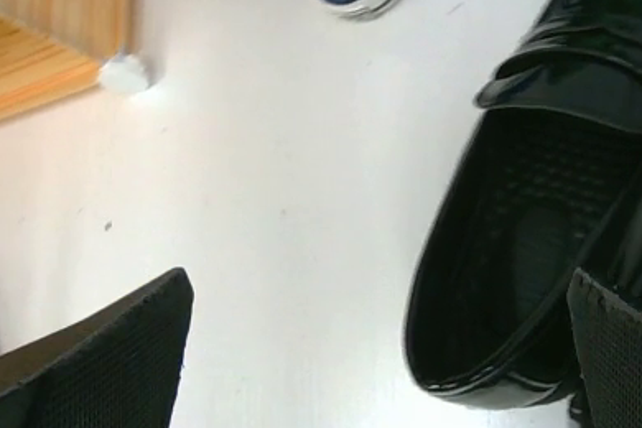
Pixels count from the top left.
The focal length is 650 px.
Q1. Would cropping away the right half of this picture keep the black shoe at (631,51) in view?
A1. no

Q2. In a depth map where nearer surfaces are rendered brighter, which of the white round corner connector or the black shoe would appear brighter?
A2. the black shoe

Q3. Which is horizontally closer to the image's right edge, the white round corner connector or the black shoe?
A3. the black shoe

Q4. Is `depth(the white round corner connector) - depth(the black shoe)` positive or negative?
A4. positive

Q5. If the white round corner connector were moved across to the opposite side of the gripper, which way would it go in the image, right or left?
A5. right

